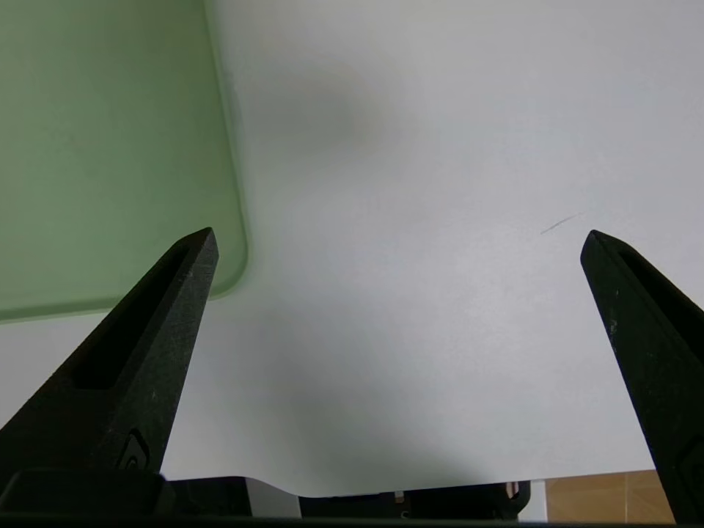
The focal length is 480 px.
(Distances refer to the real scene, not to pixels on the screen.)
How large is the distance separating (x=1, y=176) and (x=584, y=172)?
38.4 centimetres

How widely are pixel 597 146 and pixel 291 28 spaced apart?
205 millimetres

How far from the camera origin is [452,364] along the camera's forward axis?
33.2 centimetres

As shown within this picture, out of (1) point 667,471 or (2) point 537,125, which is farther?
(2) point 537,125

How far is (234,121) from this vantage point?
12.02 inches

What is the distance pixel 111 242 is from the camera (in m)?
0.324

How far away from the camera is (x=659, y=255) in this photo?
0.310 m

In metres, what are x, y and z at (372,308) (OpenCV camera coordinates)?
(0.014, 0.030, 0.327)

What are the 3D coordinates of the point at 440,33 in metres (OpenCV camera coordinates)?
(0.054, -0.141, 0.290)

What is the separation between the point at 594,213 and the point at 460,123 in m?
0.105

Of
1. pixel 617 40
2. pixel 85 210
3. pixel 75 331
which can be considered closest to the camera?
pixel 617 40

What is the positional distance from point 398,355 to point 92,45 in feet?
0.927

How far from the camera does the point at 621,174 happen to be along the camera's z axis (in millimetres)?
301

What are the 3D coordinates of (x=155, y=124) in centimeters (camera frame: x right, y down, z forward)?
(-12.7, -9.0, 30.6)

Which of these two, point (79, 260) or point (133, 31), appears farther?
point (79, 260)

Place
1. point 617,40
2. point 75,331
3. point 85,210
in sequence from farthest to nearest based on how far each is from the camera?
point 75,331 → point 85,210 → point 617,40

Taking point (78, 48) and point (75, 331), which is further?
point (75, 331)

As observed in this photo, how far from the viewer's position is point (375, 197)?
311 millimetres

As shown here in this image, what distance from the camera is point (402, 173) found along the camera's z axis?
307 mm

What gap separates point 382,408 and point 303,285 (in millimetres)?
106

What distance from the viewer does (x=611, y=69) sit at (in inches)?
11.35

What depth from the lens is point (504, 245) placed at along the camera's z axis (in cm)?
31.3

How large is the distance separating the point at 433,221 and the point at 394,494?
0.214 m
